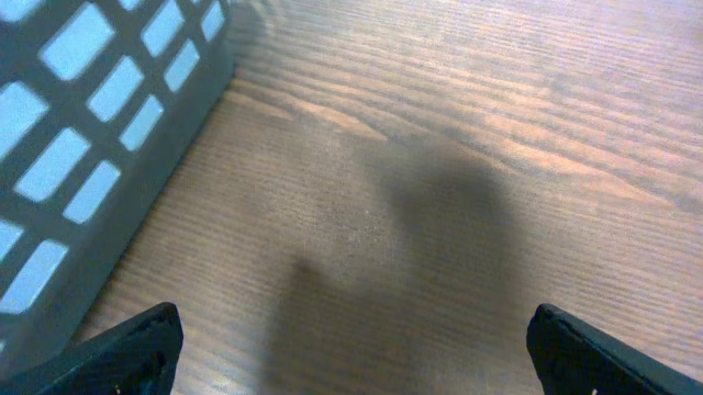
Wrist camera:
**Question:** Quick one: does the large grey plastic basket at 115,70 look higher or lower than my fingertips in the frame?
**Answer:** Higher.

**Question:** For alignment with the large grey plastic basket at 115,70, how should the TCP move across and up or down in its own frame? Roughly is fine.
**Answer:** 9 centimetres to the left, 6 centimetres up.

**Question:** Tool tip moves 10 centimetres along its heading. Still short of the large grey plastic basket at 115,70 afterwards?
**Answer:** no

